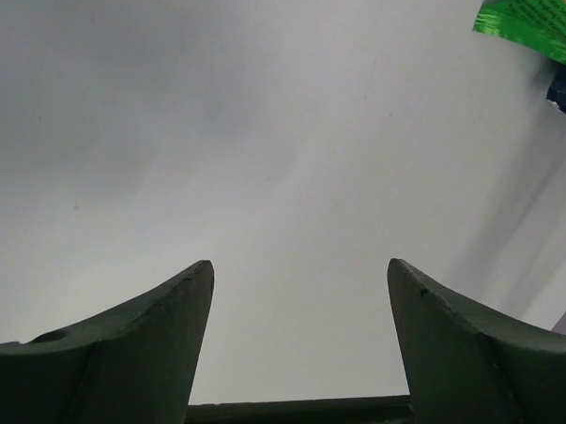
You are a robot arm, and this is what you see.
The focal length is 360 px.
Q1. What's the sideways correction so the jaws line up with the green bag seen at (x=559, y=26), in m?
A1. Right: 0.153 m.

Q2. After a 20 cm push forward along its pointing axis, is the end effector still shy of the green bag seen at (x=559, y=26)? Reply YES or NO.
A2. NO.

